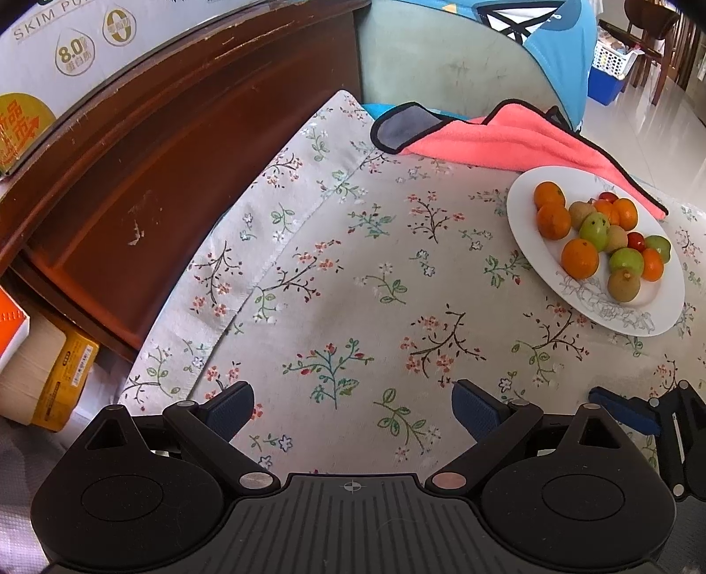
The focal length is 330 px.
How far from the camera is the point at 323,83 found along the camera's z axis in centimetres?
32.3

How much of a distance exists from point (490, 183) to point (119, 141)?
32.3 cm

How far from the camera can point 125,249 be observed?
187 millimetres

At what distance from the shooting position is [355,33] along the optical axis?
1.129ft

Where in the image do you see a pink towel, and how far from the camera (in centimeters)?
[507,141], 29.7 centimeters

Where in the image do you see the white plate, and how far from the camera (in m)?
(551, 283), 0.215 m

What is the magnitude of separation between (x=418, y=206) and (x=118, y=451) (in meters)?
0.280

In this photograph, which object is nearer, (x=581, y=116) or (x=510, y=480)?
(x=510, y=480)

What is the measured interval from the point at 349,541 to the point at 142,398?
0.214m

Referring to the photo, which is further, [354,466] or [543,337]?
[543,337]

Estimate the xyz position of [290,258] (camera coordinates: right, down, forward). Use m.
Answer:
(-0.053, -0.039, 0.269)

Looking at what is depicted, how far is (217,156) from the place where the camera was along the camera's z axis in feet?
0.769

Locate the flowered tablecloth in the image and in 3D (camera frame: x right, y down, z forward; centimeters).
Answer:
(353, 274), at (0.0, -2.4, 25.0)

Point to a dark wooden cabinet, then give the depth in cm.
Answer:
(145, 168), 17.6 cm

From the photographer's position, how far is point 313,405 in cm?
20.2

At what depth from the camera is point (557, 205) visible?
0.765ft

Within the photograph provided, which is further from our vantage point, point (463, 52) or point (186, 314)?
point (463, 52)

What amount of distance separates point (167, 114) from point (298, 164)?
140 mm

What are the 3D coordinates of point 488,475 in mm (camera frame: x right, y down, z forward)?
(30, 38, 62)

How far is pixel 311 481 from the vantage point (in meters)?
0.061

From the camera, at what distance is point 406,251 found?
0.255 meters
